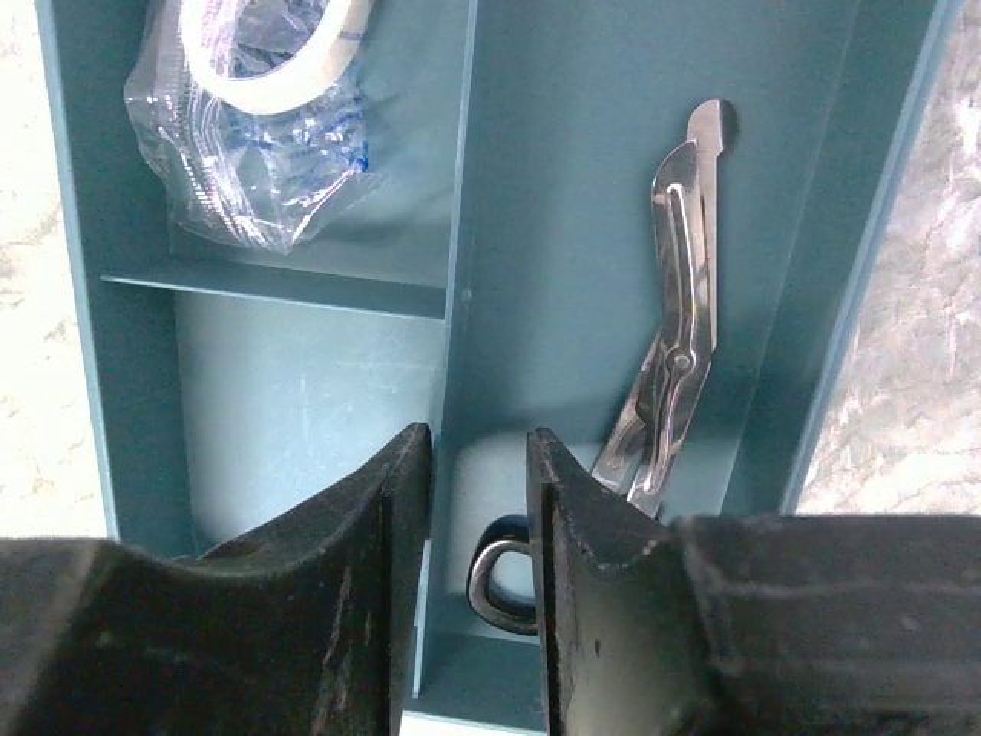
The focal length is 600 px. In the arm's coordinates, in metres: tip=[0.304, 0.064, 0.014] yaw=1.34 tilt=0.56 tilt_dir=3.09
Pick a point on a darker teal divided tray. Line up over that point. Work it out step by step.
Darker teal divided tray: pixel (475, 302)
Spot straight below the gripper: (492, 421)
Offset right in the picture ≈ -0.004 m
Offset up in the picture ≈ 0.031 m
Picture right, in the arm's axes = (cos(yaw), sin(yaw)) = (cos(1.34), sin(1.34)) = (0.229, 0.973)
Picture up, in the arm's axes = (-sin(yaw), cos(yaw)) = (-0.973, 0.229)
Move = offset right · picture right + offset up · picture up = -0.004 · (0.229, 0.973) + 0.031 · (-0.973, 0.229) = (-0.031, 0.003) m
Goal = tip + move = (0.304, 0.064) + (-0.031, 0.003) = (0.273, 0.067) m
Length of the move = √((-0.031)² + 0.003²) = 0.031 m
Lined up already (within 0.02 m)? 0.031 ≥ 0.02, so no
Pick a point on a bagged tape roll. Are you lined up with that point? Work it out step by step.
Bagged tape roll: pixel (281, 91)
Spot straight below the gripper: (492, 421)
Offset right in the picture ≈ -0.038 m
Offset up in the picture ≈ 0.076 m
Picture right, in the arm's axes = (cos(yaw), sin(yaw)) = (cos(1.34), sin(1.34)) = (0.229, 0.973)
Picture up, in the arm's axes = (-sin(yaw), cos(yaw)) = (-0.973, 0.229)
Move = offset right · picture right + offset up · picture up = -0.038 · (0.229, 0.973) + 0.076 · (-0.973, 0.229) = (-0.083, -0.020) m
Goal = tip + move = (0.304, 0.064) + (-0.083, -0.020) = (0.221, 0.044) m
Length of the move = √((-0.083)² + (-0.020)²) = 0.085 m
Lined up (within 0.02 m)? 0.085 ≥ 0.02, so no
